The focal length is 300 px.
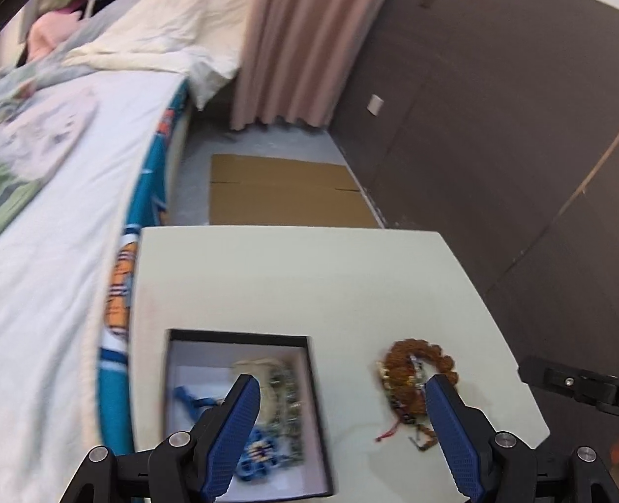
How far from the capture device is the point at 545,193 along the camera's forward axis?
22.97 inches

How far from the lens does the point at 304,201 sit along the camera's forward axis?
1234mm

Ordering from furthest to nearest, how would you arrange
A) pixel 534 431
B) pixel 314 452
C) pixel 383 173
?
pixel 383 173 > pixel 534 431 > pixel 314 452

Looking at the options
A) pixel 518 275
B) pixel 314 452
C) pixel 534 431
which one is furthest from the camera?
pixel 518 275

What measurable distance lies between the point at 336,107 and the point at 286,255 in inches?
64.93

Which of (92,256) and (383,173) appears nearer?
(92,256)

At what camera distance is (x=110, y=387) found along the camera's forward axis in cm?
19.6

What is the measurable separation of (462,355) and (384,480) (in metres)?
0.182

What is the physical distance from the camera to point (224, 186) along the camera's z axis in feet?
3.866

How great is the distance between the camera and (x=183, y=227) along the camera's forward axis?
33.9 centimetres

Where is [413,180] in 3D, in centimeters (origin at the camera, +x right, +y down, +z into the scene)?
(38.7, -28.1, 108.4)

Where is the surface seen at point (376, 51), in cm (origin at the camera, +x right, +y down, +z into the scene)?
(30.8, -106.9, 131.1)

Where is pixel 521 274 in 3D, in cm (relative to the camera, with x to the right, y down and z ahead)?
(54.9, 4.1, 64.9)

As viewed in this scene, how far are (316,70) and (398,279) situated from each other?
1496mm

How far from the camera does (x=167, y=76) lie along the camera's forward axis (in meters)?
0.775

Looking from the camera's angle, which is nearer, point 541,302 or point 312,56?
point 541,302

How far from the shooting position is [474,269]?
805 mm

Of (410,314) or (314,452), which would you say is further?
(410,314)

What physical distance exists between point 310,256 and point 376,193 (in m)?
1.039

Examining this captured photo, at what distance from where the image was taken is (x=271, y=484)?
17.5 cm

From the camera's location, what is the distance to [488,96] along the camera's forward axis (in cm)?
73.2

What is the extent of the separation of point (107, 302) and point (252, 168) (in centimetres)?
115.4

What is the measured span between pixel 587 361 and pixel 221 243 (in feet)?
2.534
